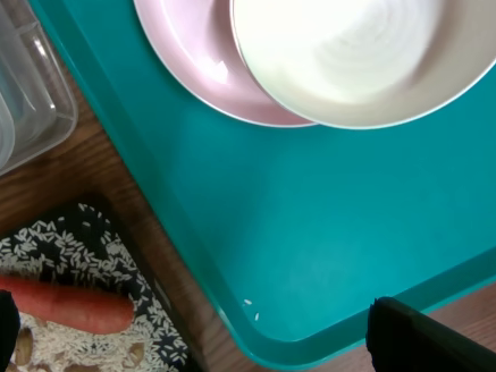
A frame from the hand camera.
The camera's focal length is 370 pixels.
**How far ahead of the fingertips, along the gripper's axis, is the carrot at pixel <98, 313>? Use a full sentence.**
Measured along the approach axis, the fingertips are short of the carrot at pixel <98, 313> by 11 cm.

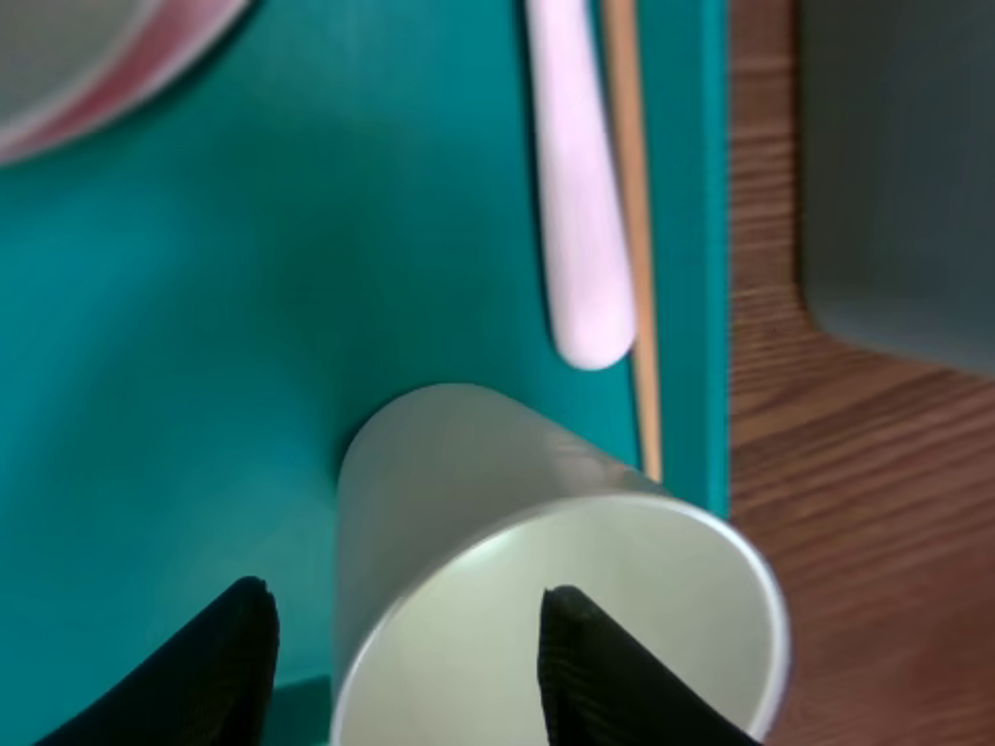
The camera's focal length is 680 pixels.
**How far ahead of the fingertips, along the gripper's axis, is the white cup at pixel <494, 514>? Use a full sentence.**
Measured along the approach axis, the fingertips are short of the white cup at pixel <494, 514> by 1 cm.

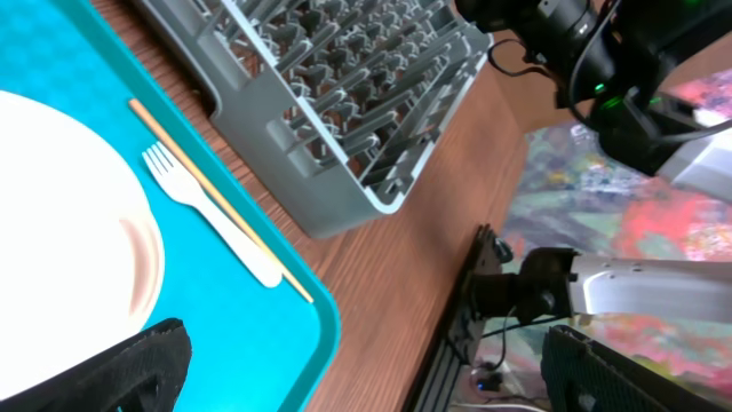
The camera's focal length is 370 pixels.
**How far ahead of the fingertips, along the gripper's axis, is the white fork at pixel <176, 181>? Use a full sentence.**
Measured along the approach axis, the fingertips are short of the white fork at pixel <176, 181> by 21 cm.

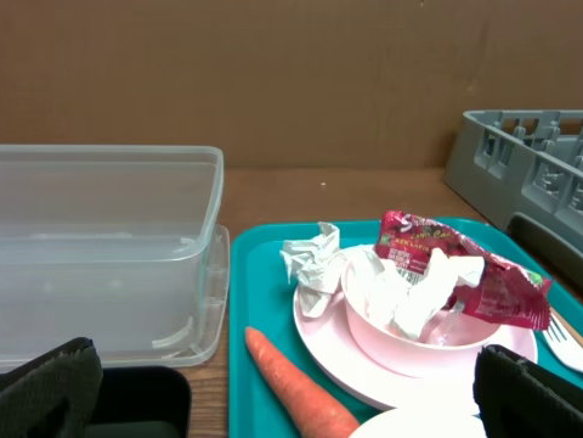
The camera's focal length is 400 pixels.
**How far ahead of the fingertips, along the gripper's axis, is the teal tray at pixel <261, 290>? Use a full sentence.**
Measured along the approach axis, the fingertips are short of the teal tray at pixel <261, 290> by 23 cm.

